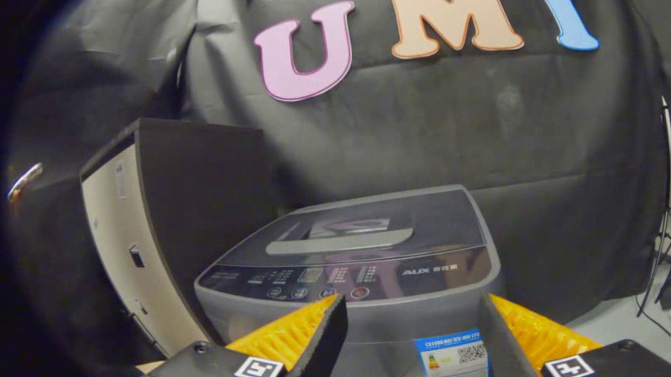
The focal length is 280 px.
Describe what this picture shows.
A gripper with yellow and black fingers faces a dark grey top-loading washing machine beside a cabinet, with colourful letters on a black fabric backdrop.
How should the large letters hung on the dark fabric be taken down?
Gently, by the edges
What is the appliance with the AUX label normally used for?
It is normally used for washing clothes.
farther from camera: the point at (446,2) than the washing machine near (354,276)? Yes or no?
yes
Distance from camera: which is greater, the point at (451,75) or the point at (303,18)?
The point at (303,18), I'd say.
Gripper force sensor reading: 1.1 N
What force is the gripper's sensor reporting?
The gripper's force sensor reports 1.1 N.
